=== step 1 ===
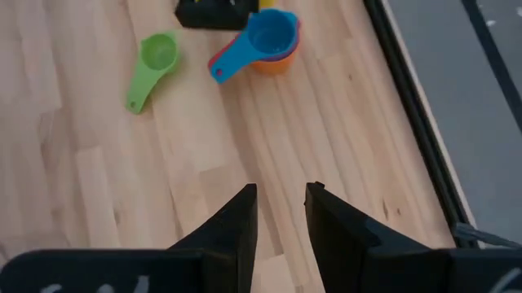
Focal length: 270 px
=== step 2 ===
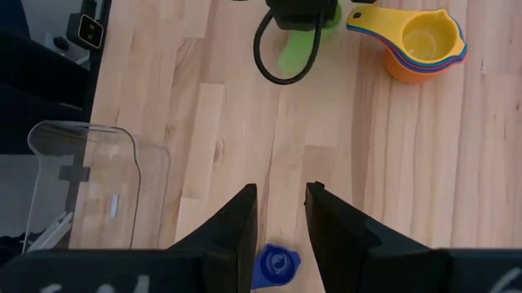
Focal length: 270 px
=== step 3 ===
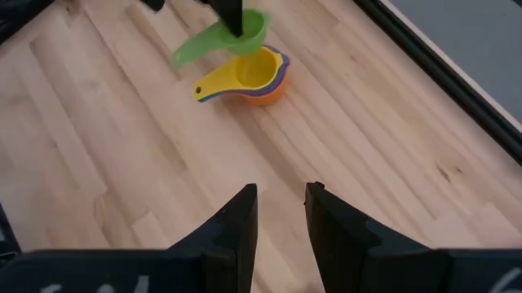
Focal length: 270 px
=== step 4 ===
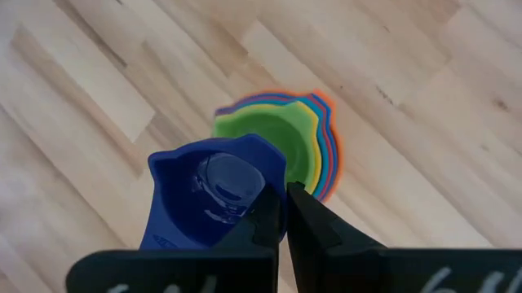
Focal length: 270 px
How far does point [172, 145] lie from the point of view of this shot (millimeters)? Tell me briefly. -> 242 millimetres, roughly.
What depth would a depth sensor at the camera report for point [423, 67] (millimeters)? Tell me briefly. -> Maybe 179 millimetres.
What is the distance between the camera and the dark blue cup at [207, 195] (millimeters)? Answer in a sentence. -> Its depth is about 123 millimetres.
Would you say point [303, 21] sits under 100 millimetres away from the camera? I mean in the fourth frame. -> No.
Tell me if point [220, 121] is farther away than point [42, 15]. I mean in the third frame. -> No.
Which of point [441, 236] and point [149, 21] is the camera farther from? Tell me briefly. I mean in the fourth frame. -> Point [149, 21].
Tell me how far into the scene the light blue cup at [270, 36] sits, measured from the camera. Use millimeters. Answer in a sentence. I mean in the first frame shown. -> I'd estimate 381 millimetres.
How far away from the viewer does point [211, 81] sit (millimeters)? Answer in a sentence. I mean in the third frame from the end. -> The depth is 434 millimetres.
